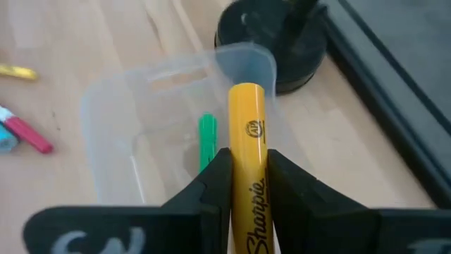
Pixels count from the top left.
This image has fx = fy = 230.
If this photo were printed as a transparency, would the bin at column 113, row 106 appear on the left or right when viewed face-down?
right
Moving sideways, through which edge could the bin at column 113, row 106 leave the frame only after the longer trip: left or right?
right
